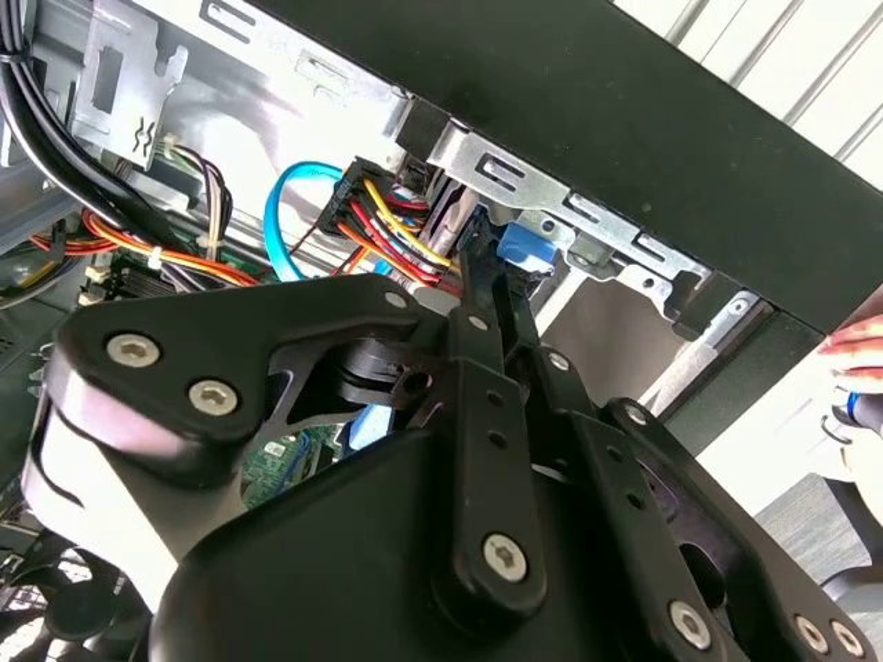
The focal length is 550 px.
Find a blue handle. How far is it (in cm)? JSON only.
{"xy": [524, 248], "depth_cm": 15.2}
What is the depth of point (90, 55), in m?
0.218
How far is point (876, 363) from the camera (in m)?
0.333
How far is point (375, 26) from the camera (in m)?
0.114
